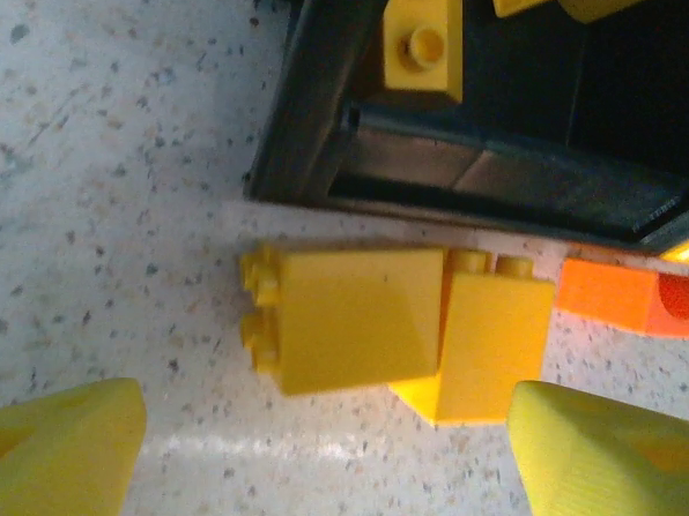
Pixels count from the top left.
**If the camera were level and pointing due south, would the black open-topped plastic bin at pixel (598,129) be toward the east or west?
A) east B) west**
B)

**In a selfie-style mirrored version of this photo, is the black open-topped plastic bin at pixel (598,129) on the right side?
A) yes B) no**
B)

